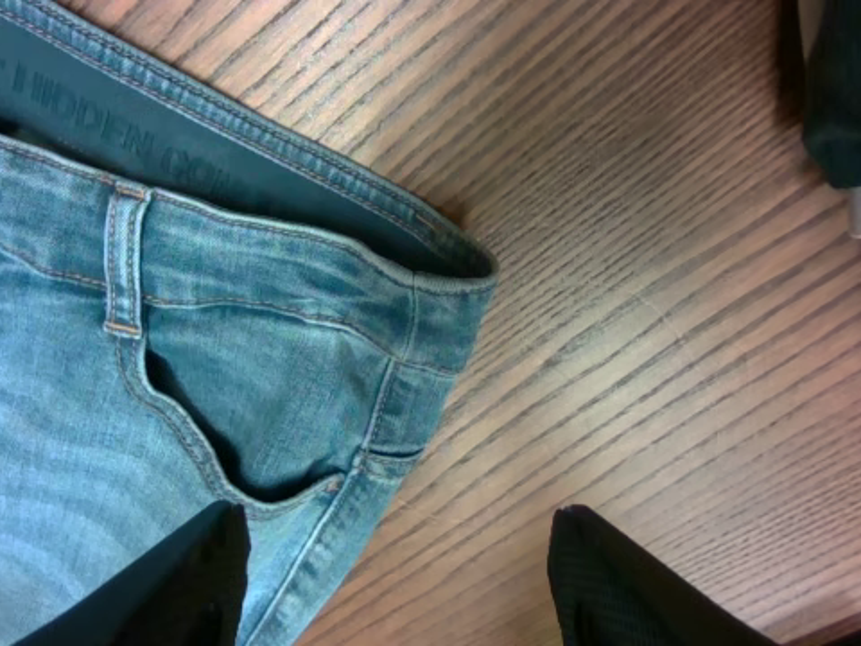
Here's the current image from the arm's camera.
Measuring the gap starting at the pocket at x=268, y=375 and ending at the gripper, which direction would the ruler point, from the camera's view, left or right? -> right
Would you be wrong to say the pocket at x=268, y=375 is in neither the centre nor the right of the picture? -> no
